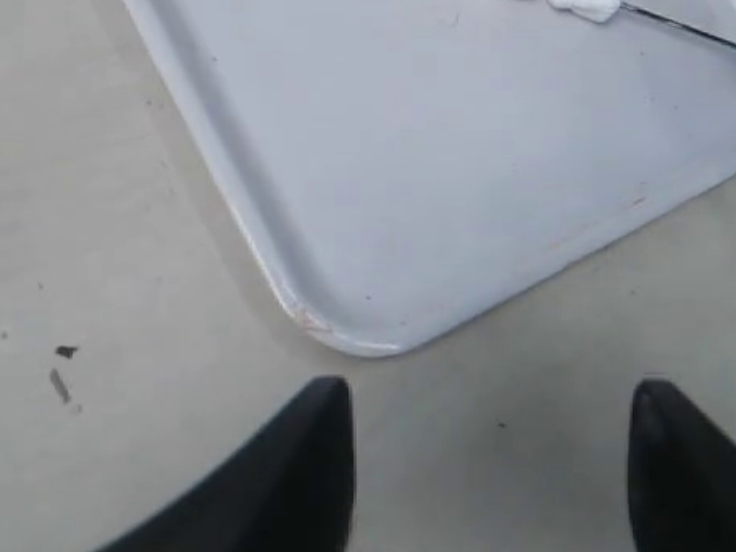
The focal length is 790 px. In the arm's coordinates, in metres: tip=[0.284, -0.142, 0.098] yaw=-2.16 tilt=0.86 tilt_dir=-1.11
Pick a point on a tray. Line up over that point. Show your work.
Tray: at (422, 141)
Where the gripper would land: (285, 470)
Error right in the image ≈ 0.034 m
Error up in the image ≈ 0.103 m
Image right, in the arm's axes = (cos(yaw), sin(yaw)) = (cos(-2.16), sin(-2.16)) = (-0.556, -0.831)
Image up, in the arm's axes = (-sin(yaw), cos(yaw)) = (0.831, -0.556)
Move = error right * image right + error up * image up = 0.034 * (-0.556, -0.831) + 0.103 * (0.831, -0.556) = (0.067, -0.086) m
Goal = tip + move = (0.284, -0.142) + (0.067, -0.086) = (0.351, -0.228) m
Distance to move = sqrt(0.067^2 + (-0.086)^2) = 0.109 m
Lined up before the move (within 0.02 m)? 0.109 >= 0.02, so no
